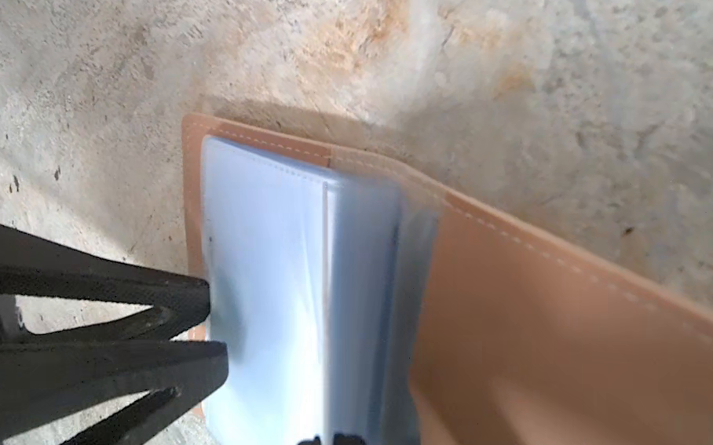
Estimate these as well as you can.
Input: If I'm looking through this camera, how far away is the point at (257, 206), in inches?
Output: 6.1 in
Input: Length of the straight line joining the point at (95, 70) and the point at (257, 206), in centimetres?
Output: 11.2 cm
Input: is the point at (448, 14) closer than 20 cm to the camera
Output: yes
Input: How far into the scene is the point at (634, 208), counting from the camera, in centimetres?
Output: 10.6 cm
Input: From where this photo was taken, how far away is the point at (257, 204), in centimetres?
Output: 15.4 cm
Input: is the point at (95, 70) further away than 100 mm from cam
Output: yes
